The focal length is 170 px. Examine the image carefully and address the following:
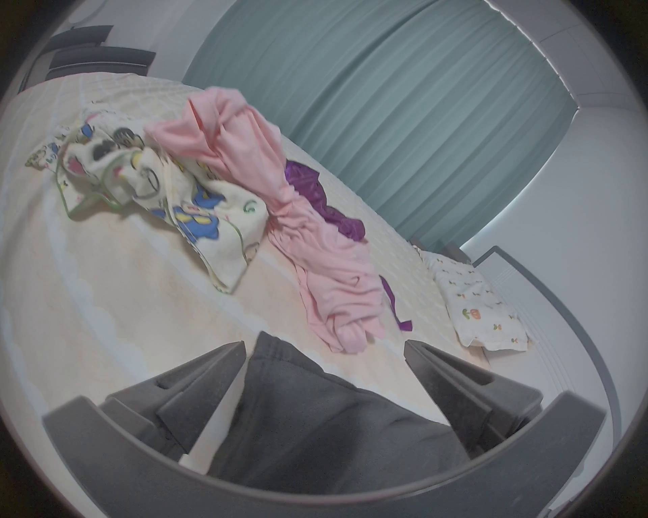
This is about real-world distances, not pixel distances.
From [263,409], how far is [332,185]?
0.743m

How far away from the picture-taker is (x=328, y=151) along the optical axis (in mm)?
1190

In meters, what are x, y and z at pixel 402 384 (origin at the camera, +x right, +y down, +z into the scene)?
(0.104, 0.165, 0.188)

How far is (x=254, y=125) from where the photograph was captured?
0.142m

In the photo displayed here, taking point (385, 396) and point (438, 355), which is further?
point (385, 396)

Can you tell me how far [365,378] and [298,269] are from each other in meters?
0.144

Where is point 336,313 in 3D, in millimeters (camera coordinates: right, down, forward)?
(12, 51, 160)

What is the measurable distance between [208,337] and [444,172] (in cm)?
152.6

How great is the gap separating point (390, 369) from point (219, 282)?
221 millimetres

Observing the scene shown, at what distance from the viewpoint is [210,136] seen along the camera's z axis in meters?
0.120

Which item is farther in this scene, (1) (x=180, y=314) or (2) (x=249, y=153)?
(2) (x=249, y=153)

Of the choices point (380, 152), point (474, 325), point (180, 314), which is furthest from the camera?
point (380, 152)

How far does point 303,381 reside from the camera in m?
0.108

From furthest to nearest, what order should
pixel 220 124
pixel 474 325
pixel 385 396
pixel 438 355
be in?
1. pixel 474 325
2. pixel 385 396
3. pixel 220 124
4. pixel 438 355

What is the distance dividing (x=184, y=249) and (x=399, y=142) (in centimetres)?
139.6

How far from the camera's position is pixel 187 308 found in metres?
0.104

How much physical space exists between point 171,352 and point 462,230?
1717 millimetres

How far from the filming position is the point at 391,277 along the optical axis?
41.3cm

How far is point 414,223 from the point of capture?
1307mm

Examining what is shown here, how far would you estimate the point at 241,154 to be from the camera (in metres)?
0.141

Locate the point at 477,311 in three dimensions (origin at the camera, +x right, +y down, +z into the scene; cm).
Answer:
(57.5, 19.3, 51.2)

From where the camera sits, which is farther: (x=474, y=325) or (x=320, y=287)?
(x=474, y=325)

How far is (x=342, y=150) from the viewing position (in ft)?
3.819
